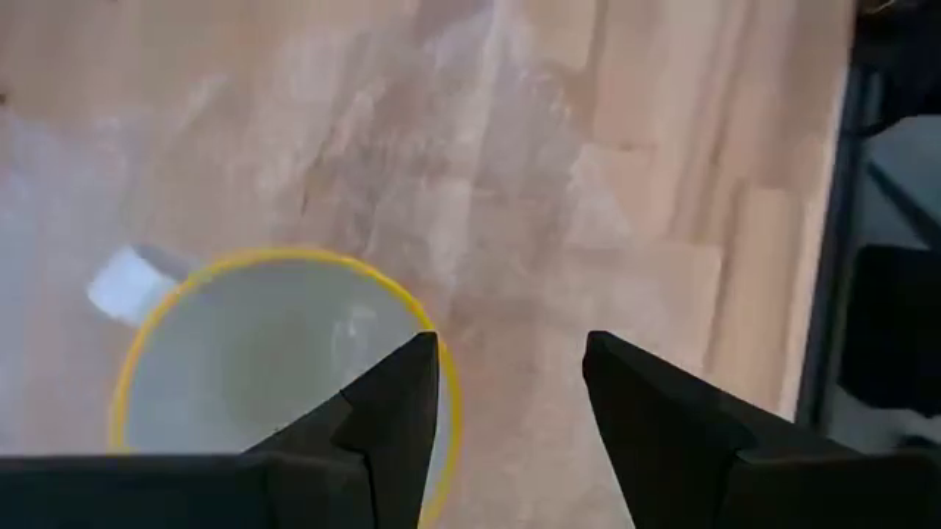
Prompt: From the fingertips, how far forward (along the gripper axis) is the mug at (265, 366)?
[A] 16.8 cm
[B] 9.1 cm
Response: B

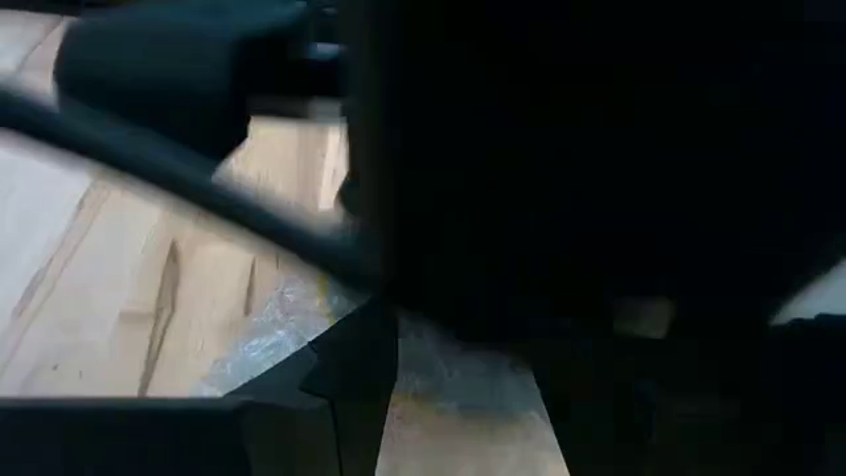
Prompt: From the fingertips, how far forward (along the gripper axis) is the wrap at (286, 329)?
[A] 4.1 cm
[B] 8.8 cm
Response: B

